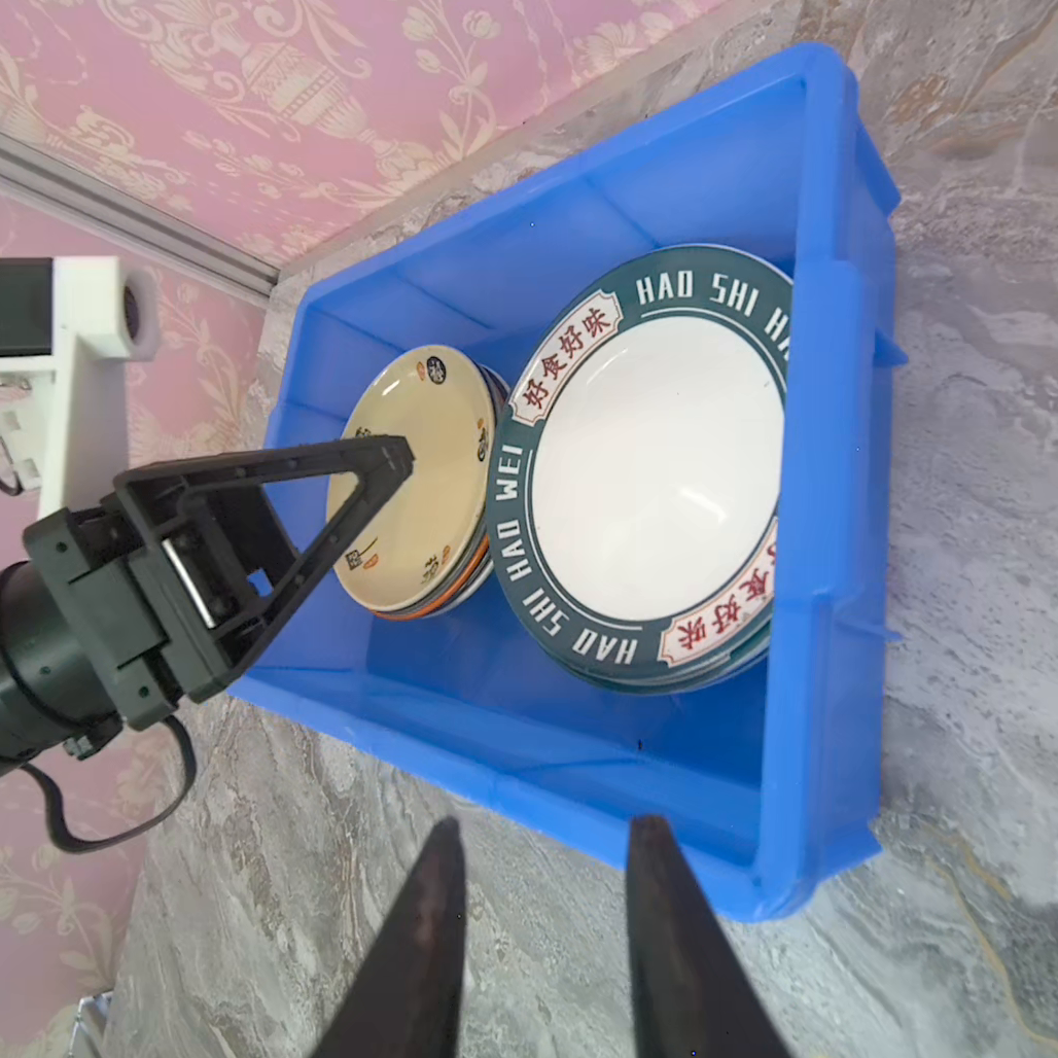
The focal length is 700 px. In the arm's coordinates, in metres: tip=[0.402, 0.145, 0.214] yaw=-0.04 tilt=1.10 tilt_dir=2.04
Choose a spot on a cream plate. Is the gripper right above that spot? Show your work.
Cream plate: pixel (425, 415)
Where the gripper would land: (534, 856)
Offset right in the image ≈ -0.248 m
Offset up in the image ≈ 0.213 m
Image right, in the arm's axes = (cos(yaw), sin(yaw)) = (cos(-0.04), sin(-0.04)) = (0.999, -0.040)
Image up, in the arm's axes = (-sin(yaw), cos(yaw)) = (0.040, 0.999)
Move = offset right × image right + offset up × image up = -0.248 × (0.999, -0.040) + 0.213 × (0.040, 0.999) = (-0.239, 0.223) m
Target = tip + move = (0.402, 0.145) + (-0.239, 0.223) = (0.163, 0.368) m
Length of the move = √((-0.239)² + 0.223²) = 0.327 m
Lined up (within 0.02 m)? 0.327 ≥ 0.02, so no
